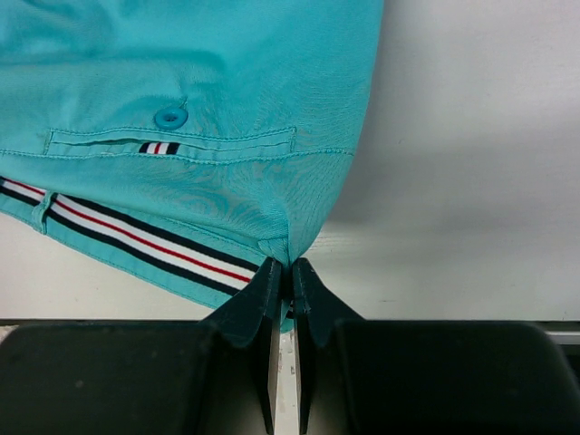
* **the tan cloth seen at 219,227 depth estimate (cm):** not visible
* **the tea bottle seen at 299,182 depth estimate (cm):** can't see any tea bottle
* **pixel of the trousers:** 200,73
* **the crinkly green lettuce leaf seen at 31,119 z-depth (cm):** crinkly green lettuce leaf not visible
* **distance between point 415,66 and point 409,200 (cm):** 7.8
* **dist point 218,319 to point 140,280 (cm):** 21.4
